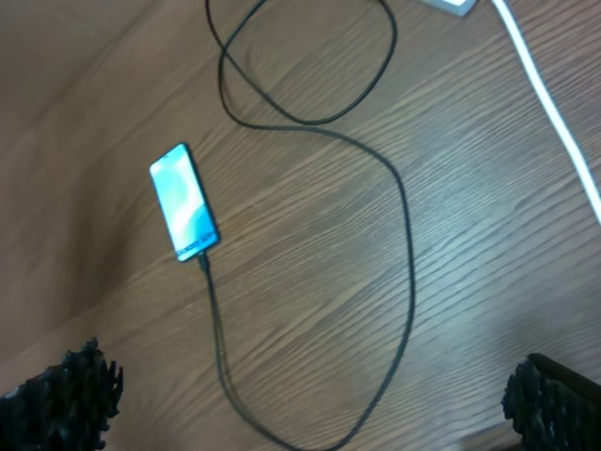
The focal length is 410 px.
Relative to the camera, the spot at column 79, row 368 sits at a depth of 83mm.
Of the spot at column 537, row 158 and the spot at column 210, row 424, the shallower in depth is the spot at column 537, row 158.
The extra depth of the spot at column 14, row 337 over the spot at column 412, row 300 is 324mm.
